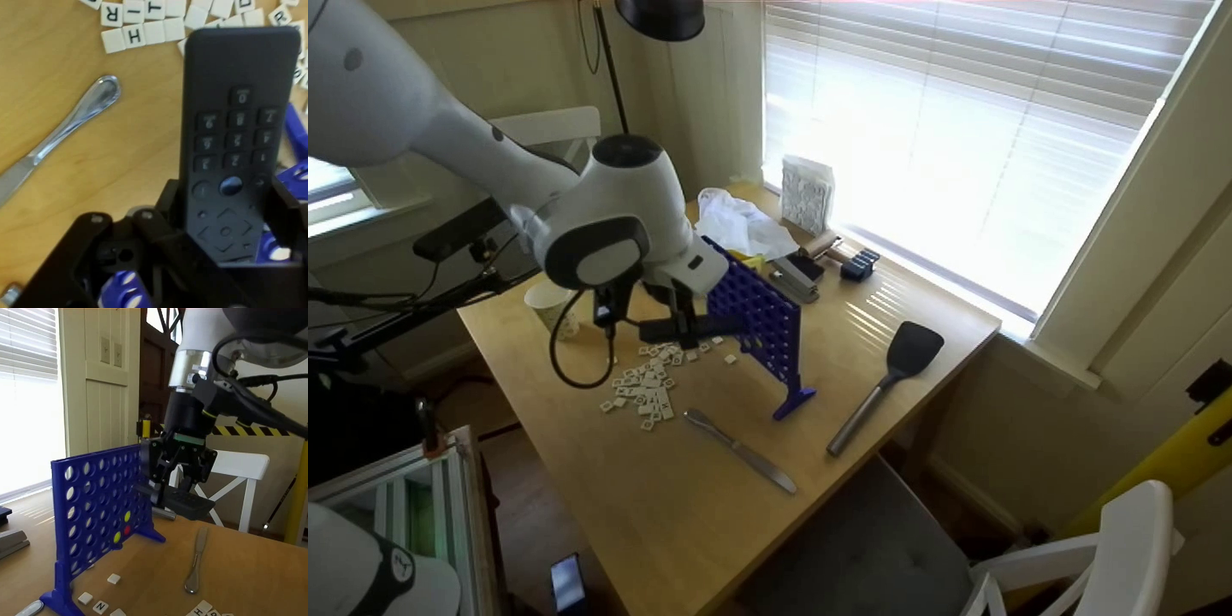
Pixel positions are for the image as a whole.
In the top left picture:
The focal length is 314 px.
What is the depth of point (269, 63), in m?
0.119
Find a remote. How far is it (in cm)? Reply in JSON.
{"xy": [241, 72], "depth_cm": 11.8}
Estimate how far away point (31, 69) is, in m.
0.291
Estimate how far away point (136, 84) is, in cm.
31.4
